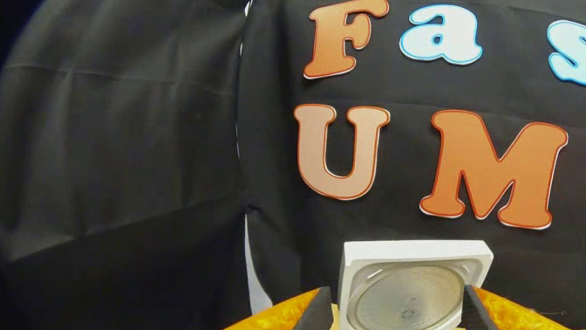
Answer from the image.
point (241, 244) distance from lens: 101 cm.
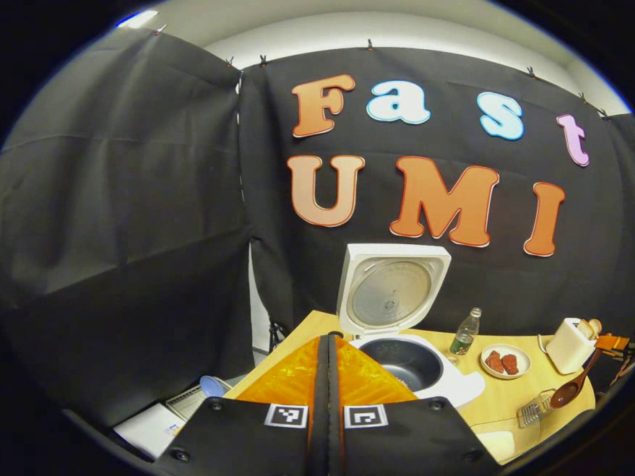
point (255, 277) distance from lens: 108 cm.
